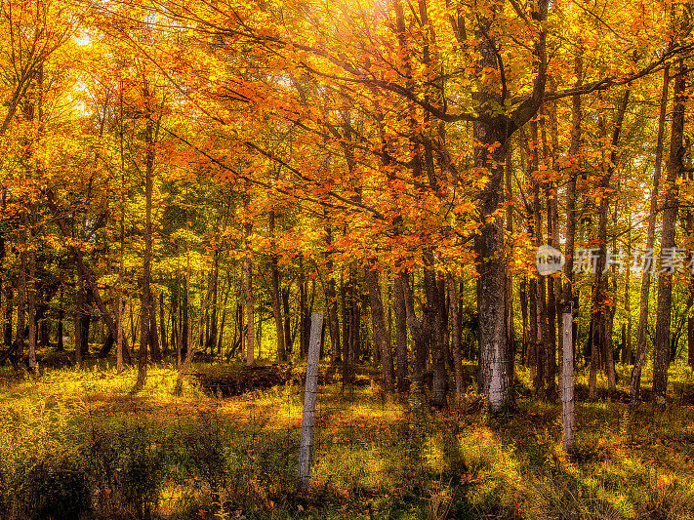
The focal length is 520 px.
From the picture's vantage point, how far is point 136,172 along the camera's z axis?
19222mm

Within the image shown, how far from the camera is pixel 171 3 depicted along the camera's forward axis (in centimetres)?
804

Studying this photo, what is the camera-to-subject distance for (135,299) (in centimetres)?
2331

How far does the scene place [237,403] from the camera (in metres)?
14.6

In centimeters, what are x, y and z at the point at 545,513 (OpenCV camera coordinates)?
(212, 272, 548)

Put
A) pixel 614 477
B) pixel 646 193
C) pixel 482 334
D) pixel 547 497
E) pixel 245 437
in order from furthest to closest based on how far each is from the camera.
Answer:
pixel 646 193 → pixel 482 334 → pixel 245 437 → pixel 614 477 → pixel 547 497

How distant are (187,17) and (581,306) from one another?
2630cm

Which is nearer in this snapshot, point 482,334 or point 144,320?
point 482,334

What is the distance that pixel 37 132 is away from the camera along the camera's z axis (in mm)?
15822

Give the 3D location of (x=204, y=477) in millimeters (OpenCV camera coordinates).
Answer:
(-1754, 2685, 6430)

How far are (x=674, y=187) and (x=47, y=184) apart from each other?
20207mm

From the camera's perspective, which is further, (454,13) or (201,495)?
(454,13)

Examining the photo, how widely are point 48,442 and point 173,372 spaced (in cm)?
1518

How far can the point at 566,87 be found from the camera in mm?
16160

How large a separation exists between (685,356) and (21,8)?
57456 mm

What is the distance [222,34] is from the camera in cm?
858

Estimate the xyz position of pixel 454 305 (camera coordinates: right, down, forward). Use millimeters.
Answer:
(2605, 1112, 12452)

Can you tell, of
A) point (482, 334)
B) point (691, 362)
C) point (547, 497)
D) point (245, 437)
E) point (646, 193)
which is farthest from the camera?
point (691, 362)

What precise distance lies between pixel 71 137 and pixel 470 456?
1594 centimetres

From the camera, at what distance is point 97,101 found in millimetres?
21152

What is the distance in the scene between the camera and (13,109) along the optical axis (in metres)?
12.6

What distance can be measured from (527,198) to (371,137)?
682cm

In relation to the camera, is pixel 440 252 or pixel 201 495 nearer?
pixel 201 495
